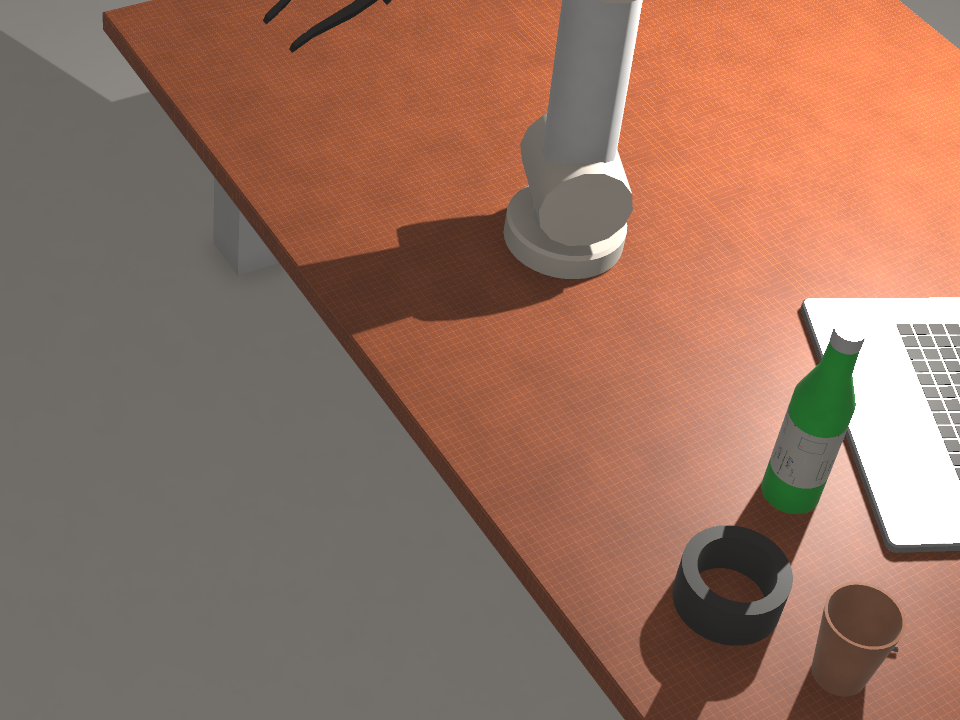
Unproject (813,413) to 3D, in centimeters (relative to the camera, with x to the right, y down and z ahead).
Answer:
(31.5, 5.1, 167.9)

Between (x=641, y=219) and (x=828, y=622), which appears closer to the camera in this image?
(x=828, y=622)

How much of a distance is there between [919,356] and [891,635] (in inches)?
17.17

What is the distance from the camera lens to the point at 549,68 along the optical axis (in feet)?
7.387

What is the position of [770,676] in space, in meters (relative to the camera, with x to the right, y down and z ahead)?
(0.267, 0.291, 1.636)

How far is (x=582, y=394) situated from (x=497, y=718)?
88.0 centimetres

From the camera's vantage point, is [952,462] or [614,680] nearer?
[614,680]

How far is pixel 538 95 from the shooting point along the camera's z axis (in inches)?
86.99

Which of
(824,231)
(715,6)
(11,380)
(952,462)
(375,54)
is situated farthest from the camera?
(11,380)

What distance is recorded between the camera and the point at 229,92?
2143 millimetres

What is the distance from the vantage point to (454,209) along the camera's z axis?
204.1 cm

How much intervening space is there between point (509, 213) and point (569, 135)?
15.5 centimetres

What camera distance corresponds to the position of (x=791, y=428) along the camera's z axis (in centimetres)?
171.0

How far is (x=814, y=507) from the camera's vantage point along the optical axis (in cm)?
178.4

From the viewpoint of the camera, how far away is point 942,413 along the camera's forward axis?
1883mm

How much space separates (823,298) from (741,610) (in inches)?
19.41

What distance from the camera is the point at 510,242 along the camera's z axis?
1.990 m

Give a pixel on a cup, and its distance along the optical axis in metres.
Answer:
(861, 625), 1.635 metres
